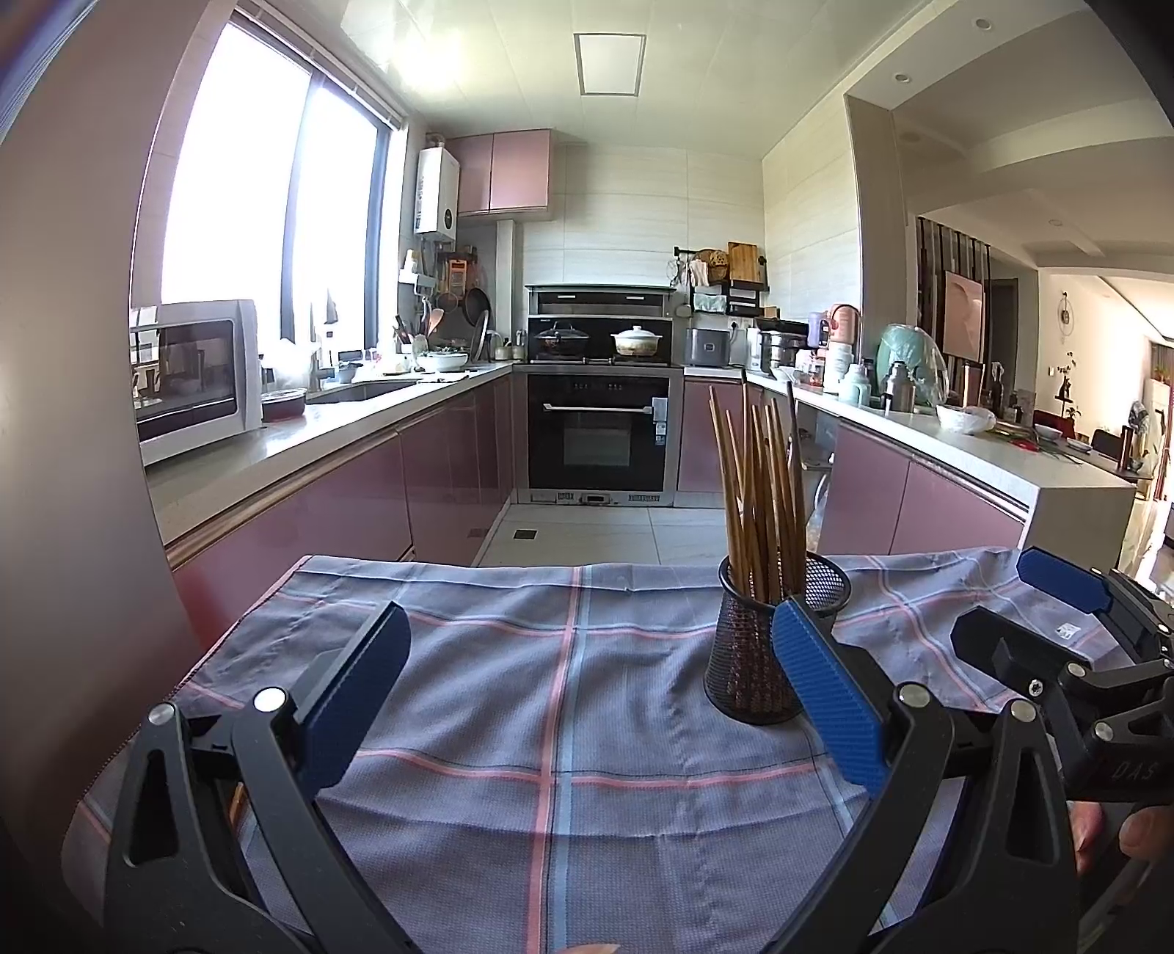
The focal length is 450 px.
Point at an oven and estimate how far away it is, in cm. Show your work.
Pixel: (601, 432)
Edges: (523, 432), (679, 437)
Size in pixels = sqrt((679 - 523)**2 + (437 - 432)**2) = 156 px
Physical size ~ 85.5 cm
Depth = focal length * physical size / size in pixels = 450 * 85.5 / 156 = 246.6 cm
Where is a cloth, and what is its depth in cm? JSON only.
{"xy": [548, 783], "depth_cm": 21.4}
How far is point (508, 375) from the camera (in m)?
2.328
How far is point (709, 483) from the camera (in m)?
2.514
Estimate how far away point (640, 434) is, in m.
2.445
